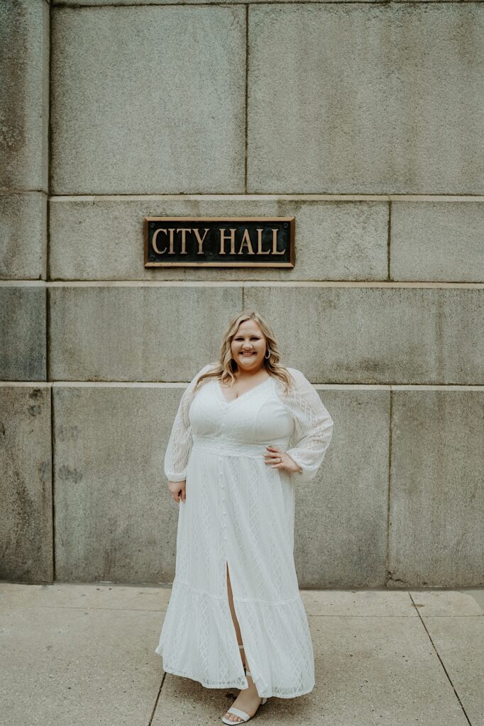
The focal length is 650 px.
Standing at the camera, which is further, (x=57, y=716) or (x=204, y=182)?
(x=204, y=182)

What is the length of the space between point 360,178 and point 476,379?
5.99 feet

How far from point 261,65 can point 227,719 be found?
4536 mm

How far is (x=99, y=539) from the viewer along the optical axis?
518 cm

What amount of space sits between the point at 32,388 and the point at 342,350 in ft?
8.04

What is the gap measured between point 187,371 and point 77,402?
0.91 meters

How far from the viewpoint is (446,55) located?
16.6 feet

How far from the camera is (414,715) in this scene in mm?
3361

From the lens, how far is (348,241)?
16.7 ft

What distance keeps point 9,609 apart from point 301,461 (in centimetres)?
261

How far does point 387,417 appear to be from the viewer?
505 centimetres

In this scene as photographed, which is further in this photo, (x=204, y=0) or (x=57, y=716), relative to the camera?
(x=204, y=0)

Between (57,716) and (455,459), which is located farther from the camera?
(455,459)

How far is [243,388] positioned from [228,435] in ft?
0.89

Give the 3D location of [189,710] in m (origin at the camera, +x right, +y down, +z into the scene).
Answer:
(-0.28, 1.83, 3.41)

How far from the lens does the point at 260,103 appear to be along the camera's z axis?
5.12m

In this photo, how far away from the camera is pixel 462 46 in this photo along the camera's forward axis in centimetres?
505

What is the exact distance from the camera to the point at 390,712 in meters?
3.38

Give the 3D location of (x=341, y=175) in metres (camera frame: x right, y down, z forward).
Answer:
(0.78, -1.48, 5.12)

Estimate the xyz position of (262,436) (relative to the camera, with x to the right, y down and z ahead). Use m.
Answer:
(0.11, 0.38, 3.34)

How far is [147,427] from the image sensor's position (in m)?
5.12
